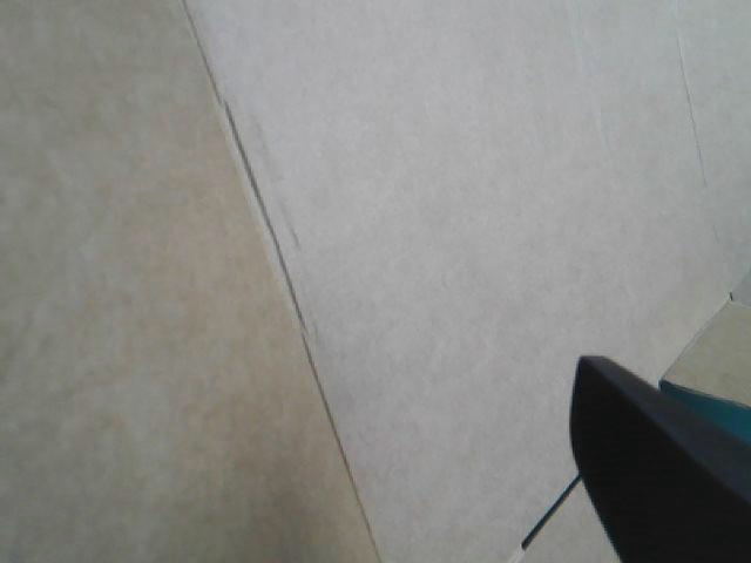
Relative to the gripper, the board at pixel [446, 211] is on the right.
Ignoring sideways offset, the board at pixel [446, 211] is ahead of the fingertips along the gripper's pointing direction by 9 centimetres.
